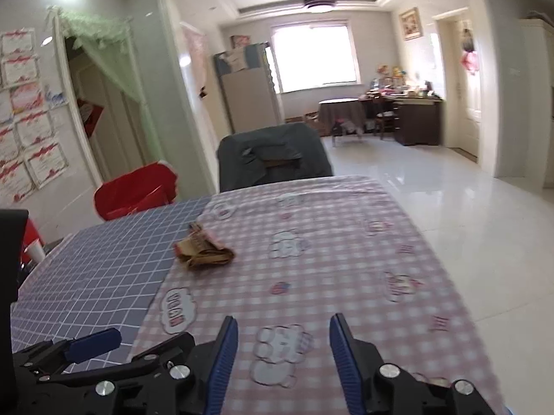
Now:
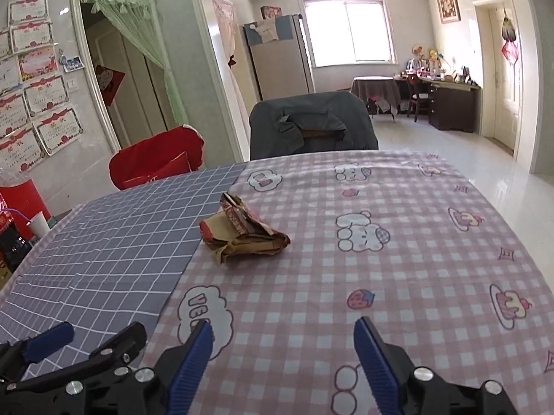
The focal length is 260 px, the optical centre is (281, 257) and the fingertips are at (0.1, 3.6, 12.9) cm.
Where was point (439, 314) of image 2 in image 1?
[334, 294]
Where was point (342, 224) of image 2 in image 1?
[275, 240]
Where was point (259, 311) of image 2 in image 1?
[213, 300]
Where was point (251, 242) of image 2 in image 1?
[208, 256]
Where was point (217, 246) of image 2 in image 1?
[185, 260]
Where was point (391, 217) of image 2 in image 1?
[313, 231]
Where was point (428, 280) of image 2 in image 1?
[332, 272]
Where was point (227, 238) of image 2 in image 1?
[191, 254]
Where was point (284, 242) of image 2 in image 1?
[230, 255]
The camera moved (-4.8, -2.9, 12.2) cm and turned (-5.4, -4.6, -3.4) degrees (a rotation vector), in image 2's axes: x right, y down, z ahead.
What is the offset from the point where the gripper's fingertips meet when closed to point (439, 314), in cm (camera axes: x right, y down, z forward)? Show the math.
In image 1: (334, 294)
Lens distortion: too large to triangulate
Depth: about 19.5 cm
Right of the camera: about 13.9 cm
Down from the camera: about 5.1 cm
From the fingertips = (right, down, depth) - fingertips = (13.9, 5.1, 19.5) - (0.1, 3.6, 12.9) = (13.8, 1.5, 6.6) cm
Would closing now pinch that exact spot? no
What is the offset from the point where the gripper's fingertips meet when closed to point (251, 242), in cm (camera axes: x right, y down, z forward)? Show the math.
In image 1: (208, 256)
Lens distortion: too large to triangulate
Depth: about 27.6 cm
Right of the camera = (x - centre x) * depth / focal length = (251 - 281) * 27.6 / 260 = -3.2 cm
Down from the camera = (y - centre y) * depth / focal length = (242 - 257) * 27.6 / 260 = -1.6 cm
From the fingertips = (right, down, depth) - fingertips = (-3.2, -1.6, 27.6) - (0.1, 3.6, 12.9) = (-3.3, -5.2, 14.7) cm
Would closing now pinch that exact spot? no
